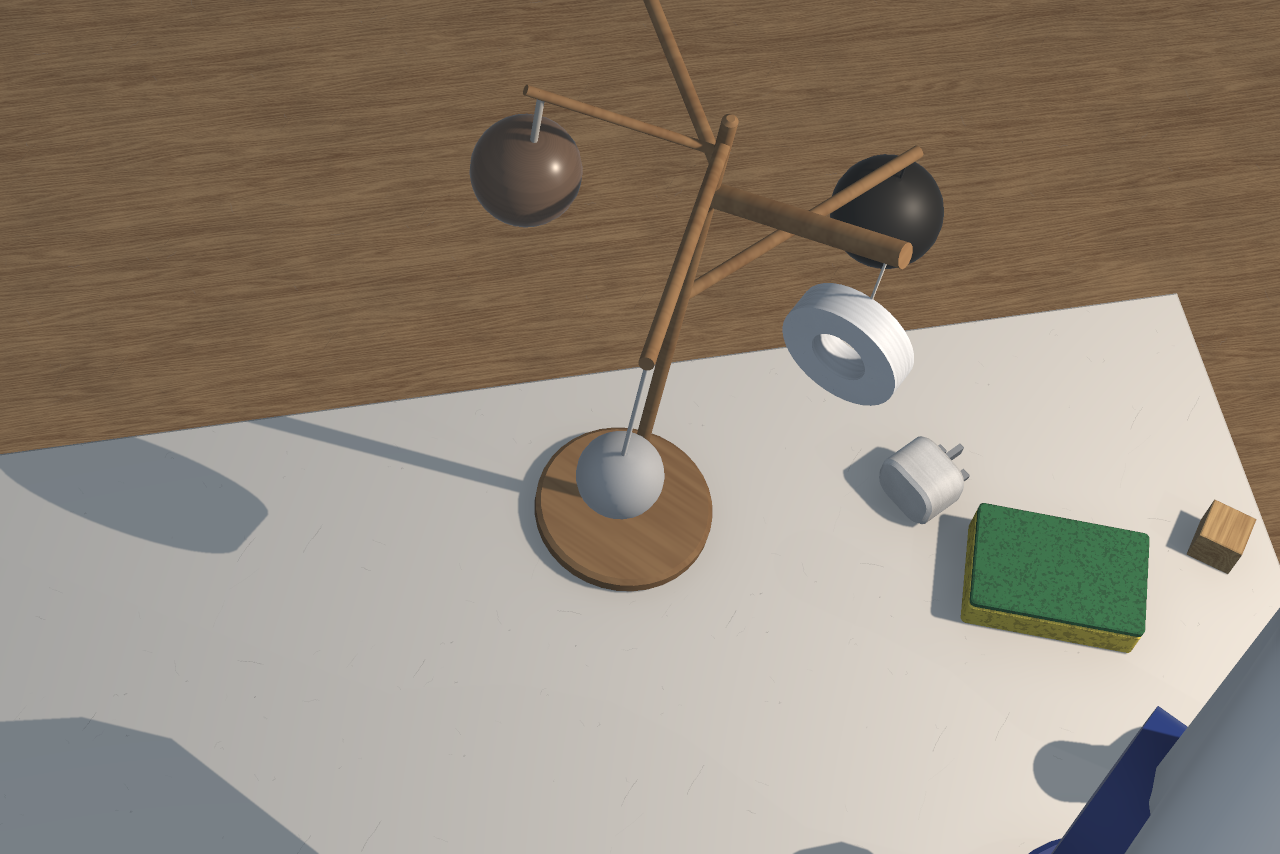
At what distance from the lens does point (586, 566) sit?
1.645 m

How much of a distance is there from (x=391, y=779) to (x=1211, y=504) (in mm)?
551

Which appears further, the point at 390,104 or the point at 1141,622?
the point at 390,104

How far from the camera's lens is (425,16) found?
296.4cm

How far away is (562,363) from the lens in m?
2.770

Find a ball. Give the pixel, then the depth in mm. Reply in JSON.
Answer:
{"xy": [525, 171], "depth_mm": 1324}

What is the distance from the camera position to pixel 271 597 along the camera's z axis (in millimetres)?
1623

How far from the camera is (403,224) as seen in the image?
9.275ft

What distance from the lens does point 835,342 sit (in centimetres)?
140.0

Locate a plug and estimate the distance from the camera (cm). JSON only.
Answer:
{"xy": [923, 479], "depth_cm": 167.9}

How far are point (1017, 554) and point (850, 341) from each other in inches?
13.97

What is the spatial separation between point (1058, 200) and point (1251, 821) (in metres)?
1.901

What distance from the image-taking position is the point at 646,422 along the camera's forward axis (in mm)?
1574

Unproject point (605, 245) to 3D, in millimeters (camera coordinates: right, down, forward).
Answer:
(-37, -192, 2848)

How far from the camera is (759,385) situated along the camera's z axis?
174.2 cm

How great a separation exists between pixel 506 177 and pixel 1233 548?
0.608 m

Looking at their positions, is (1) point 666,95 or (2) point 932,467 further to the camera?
(1) point 666,95

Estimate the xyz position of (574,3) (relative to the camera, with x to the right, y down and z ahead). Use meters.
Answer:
(-0.073, -0.472, 3.000)

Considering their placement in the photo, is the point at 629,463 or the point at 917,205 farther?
the point at 917,205
